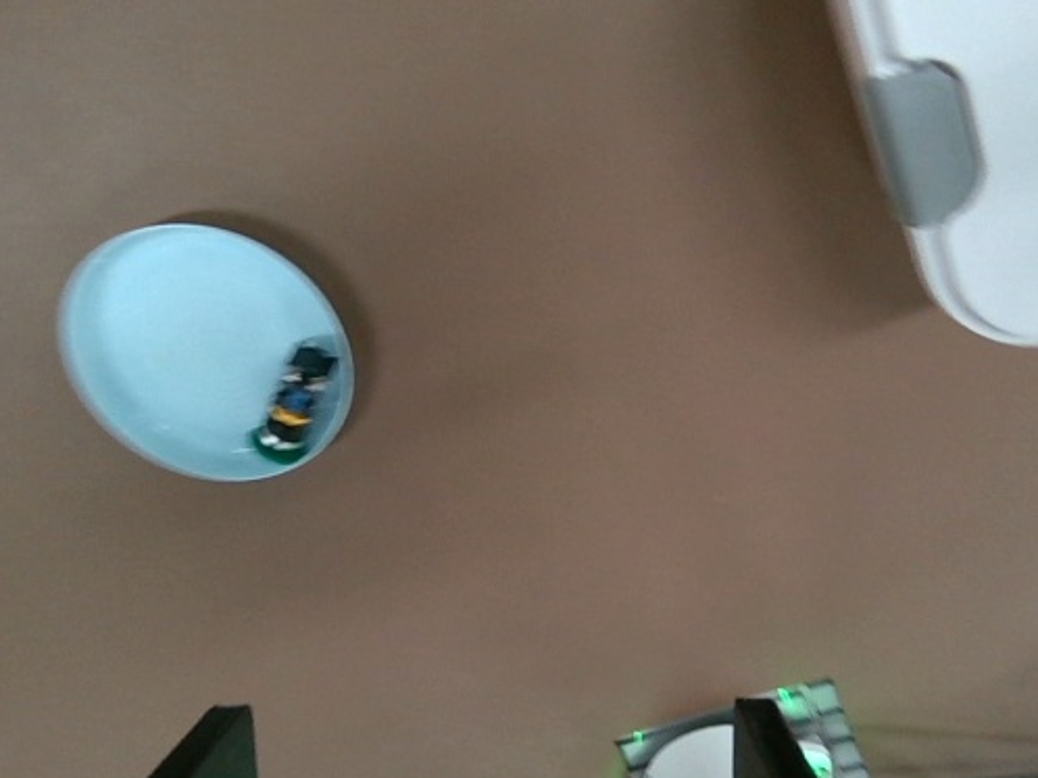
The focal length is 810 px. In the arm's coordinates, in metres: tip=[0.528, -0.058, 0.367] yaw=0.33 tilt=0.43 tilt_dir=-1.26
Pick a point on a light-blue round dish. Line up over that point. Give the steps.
Light-blue round dish: pixel (184, 318)
Going straight down, the gripper lands at: (535, 205)
Gap right in the image ~ -0.233 m
Gap up in the image ~ -0.070 m
Image right, in the arm's axes = (cos(yaw), sin(yaw)) = (cos(0.33), sin(0.33)) = (0.946, 0.324)
Image up, in the arm's axes = (-sin(yaw), cos(yaw)) = (-0.324, 0.946)
Move = gap right * image right + gap up * image up = -0.233 * (0.946, 0.324) + (-0.070) * (-0.324, 0.946) = (-0.198, -0.142) m
Goal = tip + move = (0.528, -0.058) + (-0.198, -0.142) = (0.330, -0.200) m
Distance to move = sqrt((-0.198)**2 + (-0.142)**2) = 0.244 m
Already lined up (within 0.02 m)? 0.244 >= 0.02, so no
